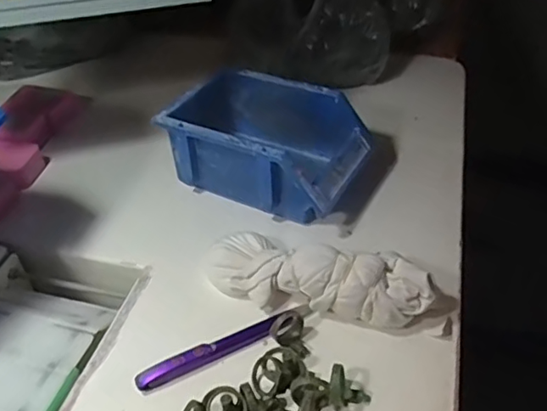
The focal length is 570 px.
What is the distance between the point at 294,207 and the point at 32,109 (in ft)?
1.077

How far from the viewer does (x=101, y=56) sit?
764 mm

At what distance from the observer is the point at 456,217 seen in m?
0.519

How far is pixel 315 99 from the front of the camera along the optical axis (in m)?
0.549

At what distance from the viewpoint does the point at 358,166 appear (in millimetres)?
534

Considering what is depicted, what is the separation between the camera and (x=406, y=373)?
0.403 metres

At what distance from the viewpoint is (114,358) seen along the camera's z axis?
1.375 feet

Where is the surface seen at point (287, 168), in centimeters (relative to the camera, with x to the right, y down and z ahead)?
(1.1, -3.1, 47.6)

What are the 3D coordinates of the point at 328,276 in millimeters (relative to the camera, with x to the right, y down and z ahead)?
(41, 53, 421)

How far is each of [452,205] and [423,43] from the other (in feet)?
1.056

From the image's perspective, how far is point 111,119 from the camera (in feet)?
2.240

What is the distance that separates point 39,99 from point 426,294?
0.473m

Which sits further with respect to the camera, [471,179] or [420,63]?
[471,179]

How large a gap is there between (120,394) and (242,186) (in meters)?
0.215

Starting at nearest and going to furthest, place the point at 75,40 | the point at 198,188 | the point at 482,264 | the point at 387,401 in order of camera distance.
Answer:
the point at 387,401 → the point at 198,188 → the point at 75,40 → the point at 482,264

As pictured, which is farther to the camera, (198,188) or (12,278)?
(198,188)

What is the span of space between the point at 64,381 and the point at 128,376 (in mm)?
44

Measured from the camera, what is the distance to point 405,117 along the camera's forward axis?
0.651 m

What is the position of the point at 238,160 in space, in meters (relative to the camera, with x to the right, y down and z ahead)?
(-0.031, -0.040, 0.502)

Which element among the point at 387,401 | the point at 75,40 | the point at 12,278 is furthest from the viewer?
the point at 75,40

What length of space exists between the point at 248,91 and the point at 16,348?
0.326m

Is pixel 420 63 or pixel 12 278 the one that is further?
pixel 420 63

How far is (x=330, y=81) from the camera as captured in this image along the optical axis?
0.671 meters
